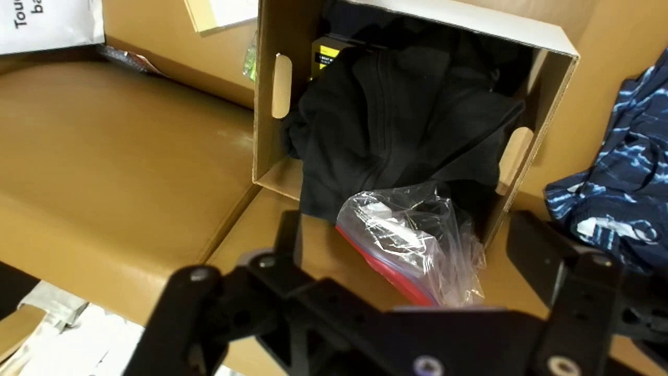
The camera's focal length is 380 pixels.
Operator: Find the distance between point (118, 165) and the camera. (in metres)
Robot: 0.671 metres
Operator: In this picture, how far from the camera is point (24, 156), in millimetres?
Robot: 643 millimetres
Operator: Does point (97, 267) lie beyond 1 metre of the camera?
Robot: No
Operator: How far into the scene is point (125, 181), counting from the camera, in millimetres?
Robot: 651 millimetres
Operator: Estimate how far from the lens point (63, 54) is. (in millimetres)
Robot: 863 millimetres
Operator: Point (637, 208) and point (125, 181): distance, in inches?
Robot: 36.6 inches
